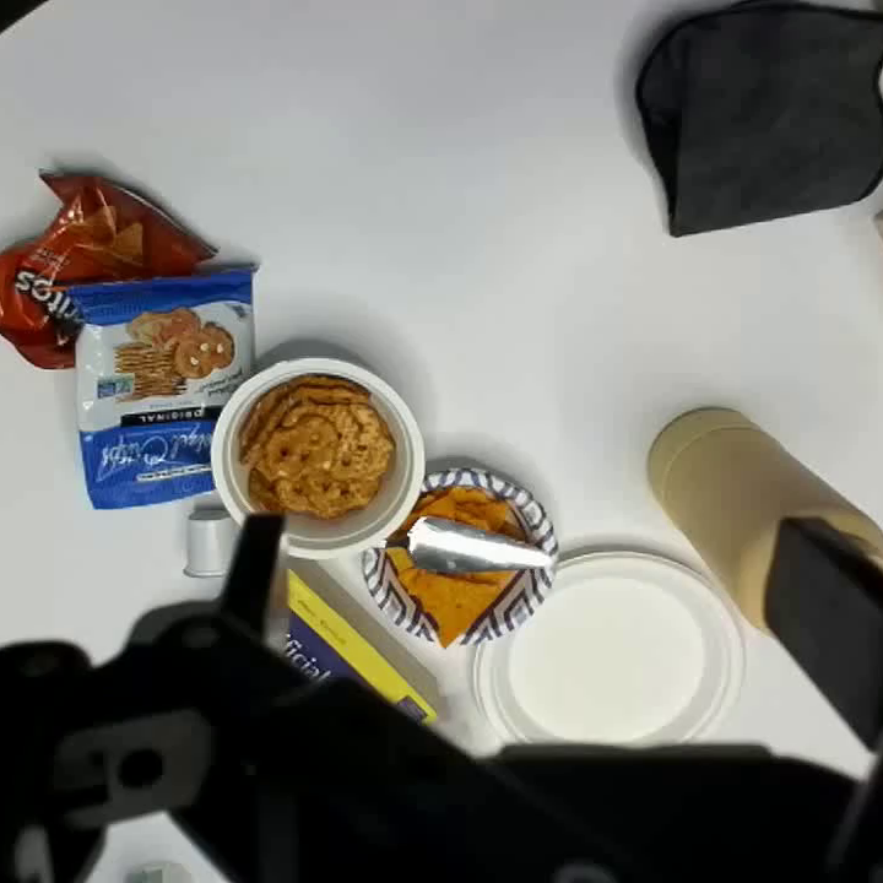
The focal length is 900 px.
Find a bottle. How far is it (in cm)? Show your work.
Location: (722, 489)
Endpoints: (705, 563), (819, 476)
Apparent size = sqrt((819 - 705)**2 + (563 - 476)**2) = 143 px
Actual size ~ 8.7 cm
Distance = focal length * actual size / apparent size = 900 * 8.7 / 143 = 54.8 cm
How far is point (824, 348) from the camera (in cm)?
66.7
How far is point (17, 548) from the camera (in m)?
0.751
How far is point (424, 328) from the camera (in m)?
0.674
